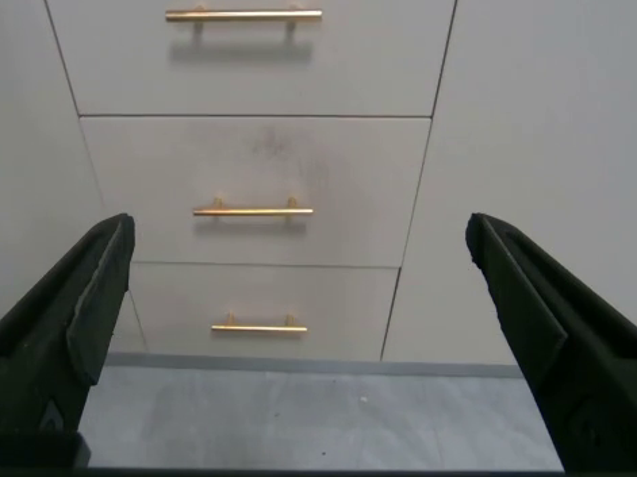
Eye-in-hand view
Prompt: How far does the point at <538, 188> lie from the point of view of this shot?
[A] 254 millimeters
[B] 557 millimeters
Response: [B]

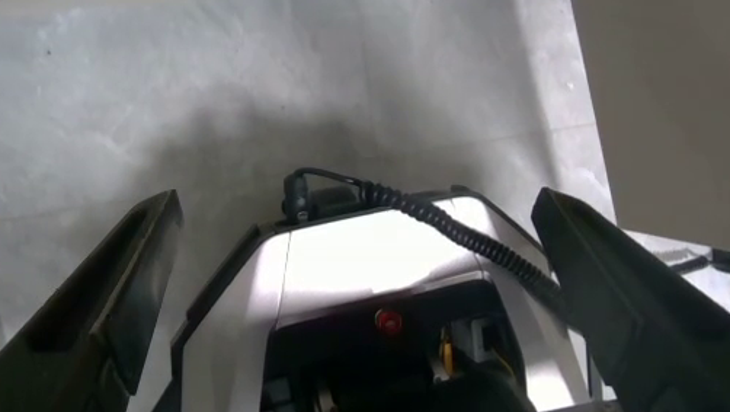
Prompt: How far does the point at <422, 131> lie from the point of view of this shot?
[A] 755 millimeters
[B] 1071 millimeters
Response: [A]

